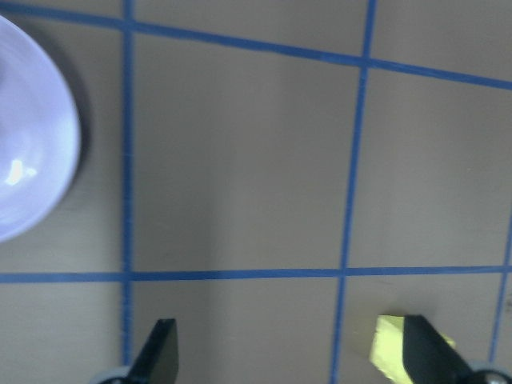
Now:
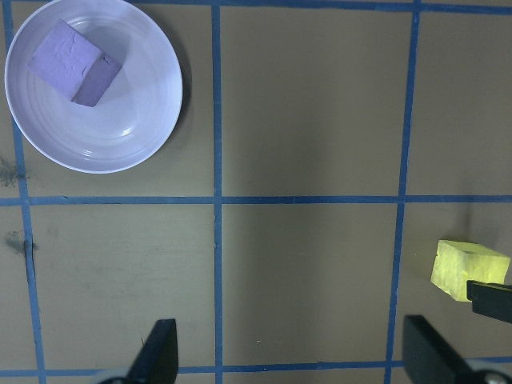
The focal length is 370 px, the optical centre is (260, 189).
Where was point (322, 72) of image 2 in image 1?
[261, 125]
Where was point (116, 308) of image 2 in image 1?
out of view
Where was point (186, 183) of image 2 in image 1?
[82, 256]
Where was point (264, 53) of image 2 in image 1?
[192, 97]
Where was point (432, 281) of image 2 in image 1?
[373, 361]
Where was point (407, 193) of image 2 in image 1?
[349, 265]
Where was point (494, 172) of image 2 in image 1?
[437, 242]
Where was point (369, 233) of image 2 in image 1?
[307, 311]
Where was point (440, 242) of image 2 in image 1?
[380, 317]
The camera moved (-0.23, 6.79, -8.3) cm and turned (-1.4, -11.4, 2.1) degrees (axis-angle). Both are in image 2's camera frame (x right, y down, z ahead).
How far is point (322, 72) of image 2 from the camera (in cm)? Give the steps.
Same point in image 1: (261, 125)
Lens distortion: small
Without the rotation = (261, 125) rotated by (1.4, 11.4, -2.1) degrees = (333, 113)
Disparity in y = 113 − 72 = 41 px
Pixels from centre = 113 − 189 = -76 px
Depth = (focal length × move down − pixels from centre × move ahead) / disparity = (370 × 6.79 − (-76) × (-8.3)) / 41 = (2512.3 − 630.8) / 41 = 1881.5 / 41 = 45.9 cm
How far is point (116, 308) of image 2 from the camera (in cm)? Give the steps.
Same point in image 1: out of view, so can't triangulate
Depth by eye ≈ 49.1 cm
